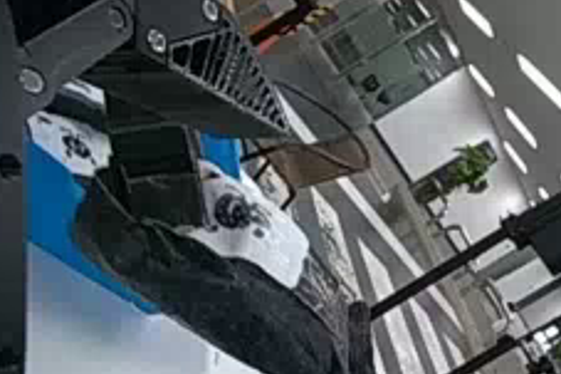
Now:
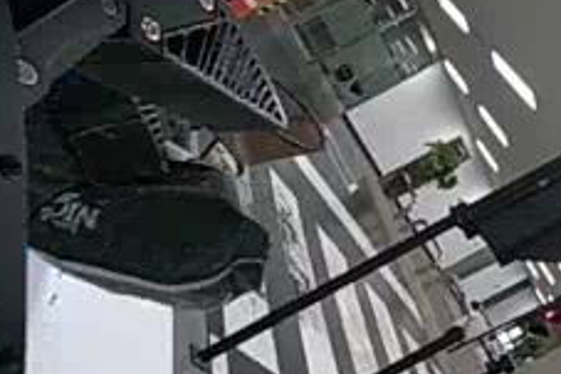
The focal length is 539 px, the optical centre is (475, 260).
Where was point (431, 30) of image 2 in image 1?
[454, 37]
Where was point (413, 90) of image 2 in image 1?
[439, 96]
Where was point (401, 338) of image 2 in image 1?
[443, 343]
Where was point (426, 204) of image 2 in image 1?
[458, 209]
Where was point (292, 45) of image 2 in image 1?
[320, 61]
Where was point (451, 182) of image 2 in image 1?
[481, 186]
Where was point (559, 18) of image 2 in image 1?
out of view
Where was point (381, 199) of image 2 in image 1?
[413, 206]
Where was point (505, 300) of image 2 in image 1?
[539, 300]
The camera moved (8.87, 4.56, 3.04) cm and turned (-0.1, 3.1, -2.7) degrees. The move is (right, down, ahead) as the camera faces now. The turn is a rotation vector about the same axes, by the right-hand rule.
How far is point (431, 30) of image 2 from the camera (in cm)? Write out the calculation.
In image 1: (454, 37)
Lens distortion: small
Corrected for the turn = (454, 37) rotated by (0.1, -3.1, 2.7) degrees = (435, 34)
Disparity in x = 435 - 431 = 4 px, too small to triangulate
Depth by eye ~ 832.1 cm
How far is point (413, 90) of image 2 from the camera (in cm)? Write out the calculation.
In image 1: (439, 96)
Lens distortion: small
Corrected for the turn = (439, 96) rotated by (0.1, -3.1, 2.7) degrees = (417, 92)
Disparity in x = 417 - 413 = 4 px, too small to triangulate
Depth by eye ~ 789.7 cm
